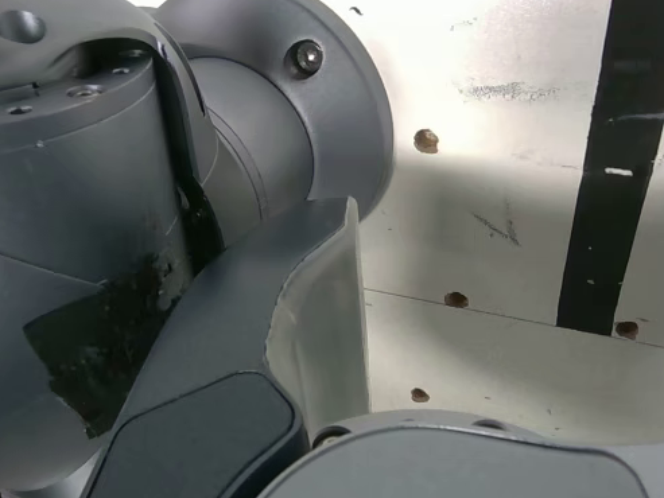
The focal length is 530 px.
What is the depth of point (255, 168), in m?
0.148
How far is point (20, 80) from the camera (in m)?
0.087
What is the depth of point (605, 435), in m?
0.230
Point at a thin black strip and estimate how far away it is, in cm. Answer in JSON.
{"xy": [625, 131], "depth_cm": 15.7}
